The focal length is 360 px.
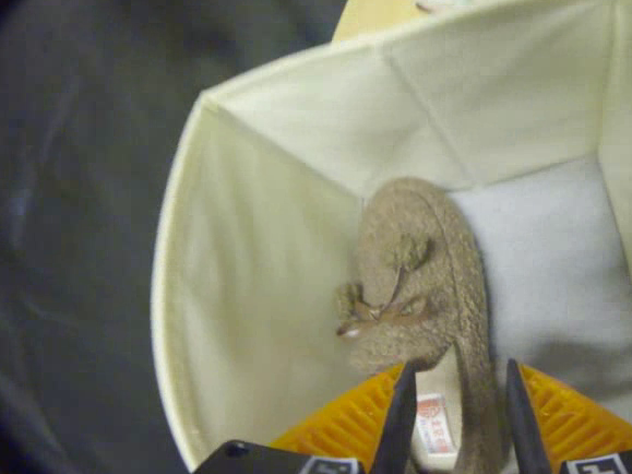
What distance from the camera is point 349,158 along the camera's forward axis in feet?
0.695

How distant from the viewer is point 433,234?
205 millimetres

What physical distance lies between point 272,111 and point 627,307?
24.2 cm

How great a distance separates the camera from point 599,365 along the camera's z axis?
15.1cm

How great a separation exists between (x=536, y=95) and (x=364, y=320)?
0.570 ft

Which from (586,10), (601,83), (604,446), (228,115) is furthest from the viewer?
(228,115)

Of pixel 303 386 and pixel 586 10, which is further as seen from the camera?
pixel 303 386

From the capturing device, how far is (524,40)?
103 millimetres

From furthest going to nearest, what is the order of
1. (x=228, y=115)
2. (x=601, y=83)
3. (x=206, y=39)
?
(x=206, y=39)
(x=228, y=115)
(x=601, y=83)

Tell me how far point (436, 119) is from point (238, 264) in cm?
12.9

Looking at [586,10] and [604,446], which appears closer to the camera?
[604,446]

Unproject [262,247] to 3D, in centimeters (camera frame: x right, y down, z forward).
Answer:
(-3.0, 0.6, 19.5)

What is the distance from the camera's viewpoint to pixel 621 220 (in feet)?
0.513

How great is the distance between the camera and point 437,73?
131 millimetres

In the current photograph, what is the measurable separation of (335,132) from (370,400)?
147 mm

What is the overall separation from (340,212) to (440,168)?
2.96 inches

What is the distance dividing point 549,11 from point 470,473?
252mm

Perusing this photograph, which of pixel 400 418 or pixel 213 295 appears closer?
pixel 400 418

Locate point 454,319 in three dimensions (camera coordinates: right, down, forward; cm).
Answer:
(7.4, 5.3, 18.3)

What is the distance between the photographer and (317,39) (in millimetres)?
609

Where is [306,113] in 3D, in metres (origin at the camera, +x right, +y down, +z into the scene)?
(-0.009, -0.069, 0.171)

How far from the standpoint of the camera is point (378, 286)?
220mm

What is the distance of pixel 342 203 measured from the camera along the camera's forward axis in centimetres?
24.7
